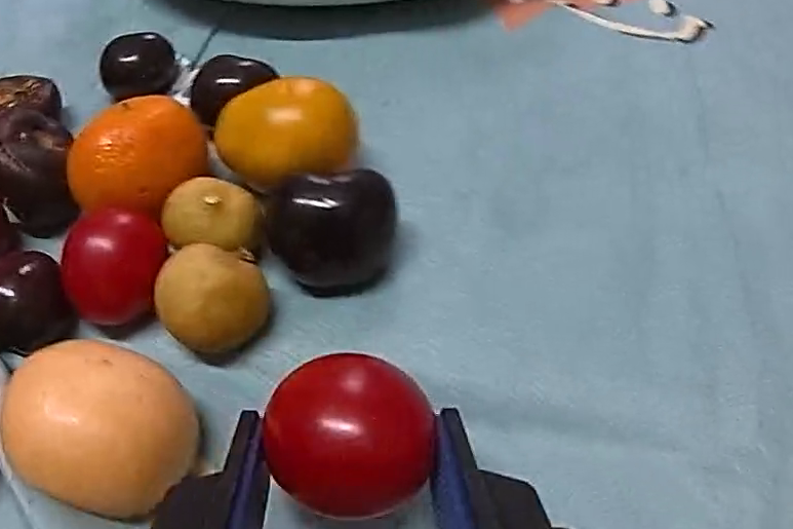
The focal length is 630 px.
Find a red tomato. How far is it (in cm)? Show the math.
Location: (349, 447)
Opposite edges: (263, 437), (436, 437)
Span in the image = 436 - 263 = 173 px
Real span: about 3.0 cm
Distance from the camera = focal length * real span / span in the image = 630 * 3.0 / 173 = 10.9 cm
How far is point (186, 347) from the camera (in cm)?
15.9
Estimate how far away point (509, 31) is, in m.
0.25
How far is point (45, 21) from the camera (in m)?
0.29
